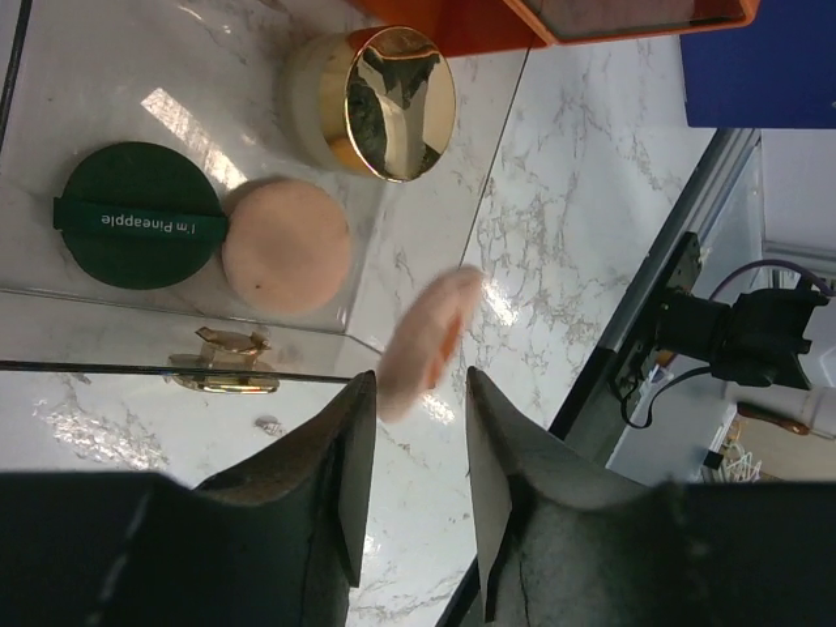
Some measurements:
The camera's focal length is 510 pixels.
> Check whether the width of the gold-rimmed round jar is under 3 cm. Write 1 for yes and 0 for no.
0
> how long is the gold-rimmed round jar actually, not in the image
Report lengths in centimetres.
approx. 6.9 cm
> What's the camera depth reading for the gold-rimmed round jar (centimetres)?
approx. 18.1 cm
